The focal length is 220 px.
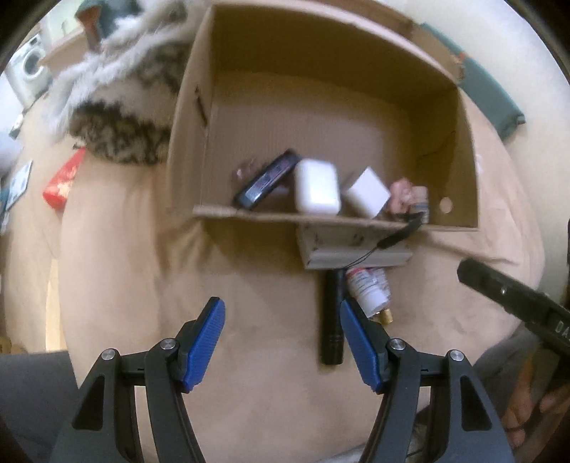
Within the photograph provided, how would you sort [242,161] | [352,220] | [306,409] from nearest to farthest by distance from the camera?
[352,220], [306,409], [242,161]

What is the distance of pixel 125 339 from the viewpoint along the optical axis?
144mm

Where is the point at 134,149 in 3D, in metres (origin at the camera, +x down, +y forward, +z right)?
(-0.103, 0.186, -0.165)

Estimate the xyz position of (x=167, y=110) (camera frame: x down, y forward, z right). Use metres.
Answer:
(-0.127, 0.163, -0.112)

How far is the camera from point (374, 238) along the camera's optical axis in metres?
0.202

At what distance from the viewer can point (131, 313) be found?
0.153 metres

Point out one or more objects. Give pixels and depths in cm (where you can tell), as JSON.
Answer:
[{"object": "teal cushion", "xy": [492, 96]}, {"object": "furry black-and-white blanket", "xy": [121, 107], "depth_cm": 14.2}, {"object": "black cylinder", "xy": [332, 317], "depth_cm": 17.9}, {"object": "black cord", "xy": [399, 239]}, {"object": "open cardboard box", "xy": [185, 150], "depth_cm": 12.5}, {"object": "white bottle", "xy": [369, 289], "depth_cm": 18.3}]

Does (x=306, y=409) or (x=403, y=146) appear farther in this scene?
(x=403, y=146)

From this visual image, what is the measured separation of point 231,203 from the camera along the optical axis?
0.201m

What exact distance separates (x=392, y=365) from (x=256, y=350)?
132 millimetres

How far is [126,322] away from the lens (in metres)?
0.149

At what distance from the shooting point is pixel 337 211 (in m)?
0.197

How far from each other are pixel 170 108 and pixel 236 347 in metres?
0.228

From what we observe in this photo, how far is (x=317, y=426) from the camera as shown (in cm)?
15.3

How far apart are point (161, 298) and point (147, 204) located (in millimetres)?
92

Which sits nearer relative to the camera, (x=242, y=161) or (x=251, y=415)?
(x=251, y=415)

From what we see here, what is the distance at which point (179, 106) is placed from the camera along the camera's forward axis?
0.099 m

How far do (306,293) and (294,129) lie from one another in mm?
168
